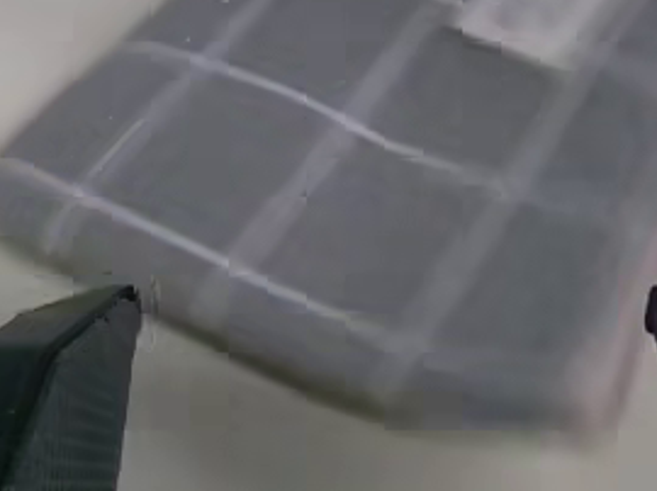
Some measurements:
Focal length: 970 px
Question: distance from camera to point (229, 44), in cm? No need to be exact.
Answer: Maybe 22 centimetres.

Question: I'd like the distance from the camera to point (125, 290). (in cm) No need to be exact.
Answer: Roughly 10 centimetres.

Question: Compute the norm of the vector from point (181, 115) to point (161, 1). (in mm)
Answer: Best guess: 52 millimetres.

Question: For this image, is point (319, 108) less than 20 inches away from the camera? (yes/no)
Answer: yes

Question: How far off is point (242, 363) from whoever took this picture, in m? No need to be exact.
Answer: Its depth is about 0.17 metres.

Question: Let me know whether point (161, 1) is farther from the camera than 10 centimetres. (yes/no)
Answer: yes

